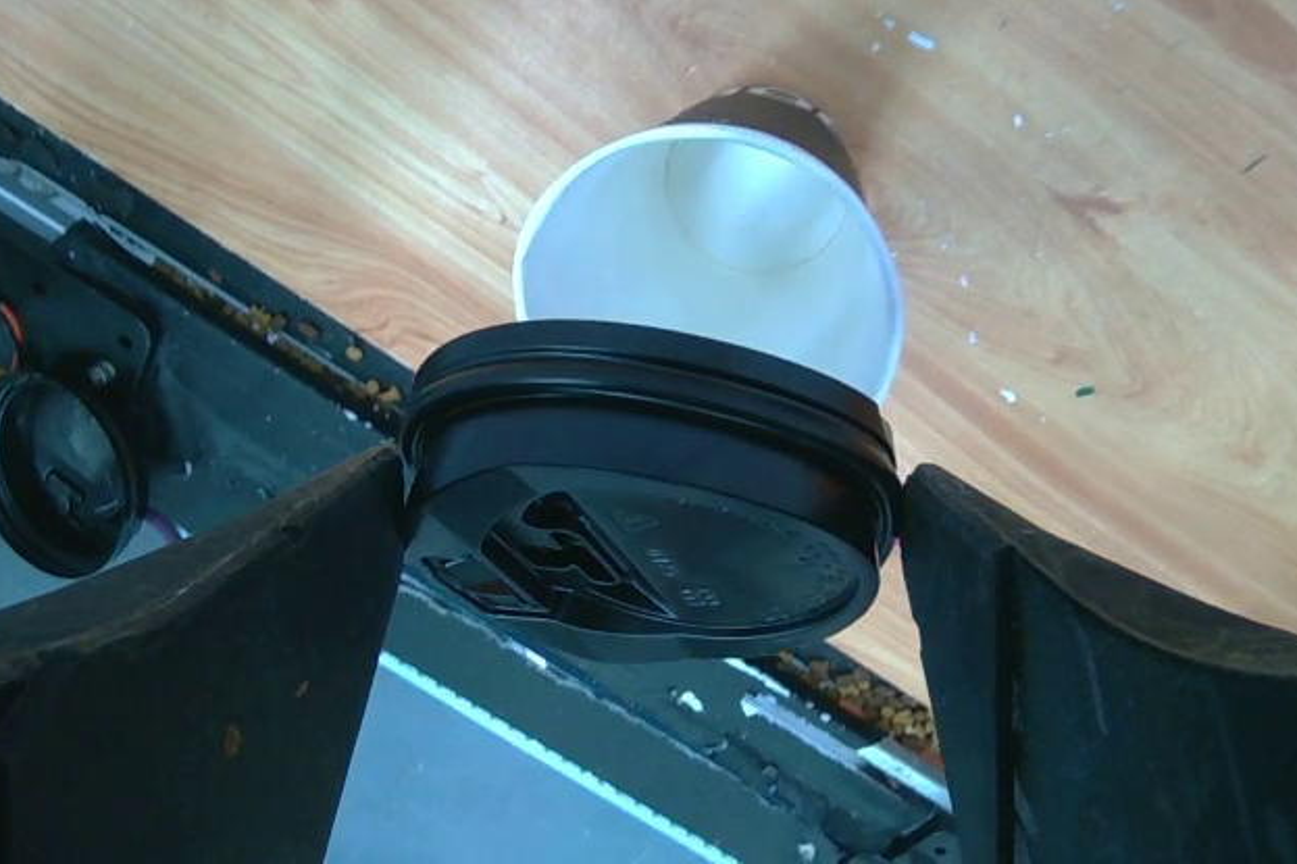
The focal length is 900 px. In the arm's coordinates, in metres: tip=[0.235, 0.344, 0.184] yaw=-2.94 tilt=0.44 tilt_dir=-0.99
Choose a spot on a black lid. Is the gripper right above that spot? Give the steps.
Black lid: at (654, 488)
Spot straight below the gripper: (650, 467)
Error right in the image ≈ 0.007 m
Error up in the image ≈ 0.016 m, ignoring height (the point only appears below the landing spot because of the viewpoint)
Image right, in the arm's axes = (cos(yaw), sin(yaw)) = (cos(-2.94), sin(-2.94)) = (-0.980, -0.200)
Image up, in the arm's axes = (-sin(yaw), cos(yaw)) = (0.200, -0.980)
Move = error right × image right + error up × image up = 0.007 × (-0.980, -0.200) + 0.016 × (0.200, -0.980) = (-0.004, -0.017) m
Goal = tip + move = (0.235, 0.344) + (-0.004, -0.017) = (0.231, 0.327) m
Distance to move = √((-0.004)² + (-0.017)²) = 0.017 m
Lined up (within 0.02 m)? 0.017 < 0.02, so yes
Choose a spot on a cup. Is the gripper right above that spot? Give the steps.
Cup: at (698, 234)
Spot straight below the gripper: (650, 467)
Error right in the image ≈ -0.021 m, ignoring height (the point only appears right of the landing spot because of the viewpoint)
Error up in the image ≈ -0.016 m, ignoring height (the point only appears above the landing spot because of the viewpoint)
Image right, in the arm's axes = (cos(yaw), sin(yaw)) = (cos(-2.94), sin(-2.94)) = (-0.980, -0.200)
Image up, in the arm's axes = (-sin(yaw), cos(yaw)) = (0.200, -0.980)
Move = error right × image right + error up × image up = -0.021 × (-0.980, -0.200) + (-0.016) × (0.200, -0.980) = (0.017, 0.020) m
Goal = tip + move = (0.235, 0.344) + (0.017, 0.020) = (0.252, 0.364) m
Distance to move = √(0.017² + 0.020²) = 0.026 m
Lined up (within 0.02 m)? 0.026 ≥ 0.02, so no
